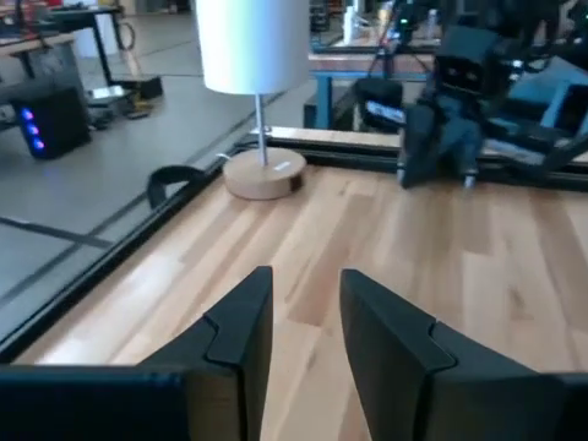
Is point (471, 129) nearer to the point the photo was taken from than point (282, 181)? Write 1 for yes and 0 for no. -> 1
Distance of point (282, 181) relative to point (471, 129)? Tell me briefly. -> Just about 32.3 centimetres.
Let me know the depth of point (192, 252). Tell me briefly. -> It's 52.1 centimetres away.
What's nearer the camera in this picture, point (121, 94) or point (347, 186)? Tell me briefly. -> Point (347, 186) is the nearer one.
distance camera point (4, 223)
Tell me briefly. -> 232.9 centimetres from the camera.
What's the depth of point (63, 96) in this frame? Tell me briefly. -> It's roughly 313.8 centimetres from the lens.
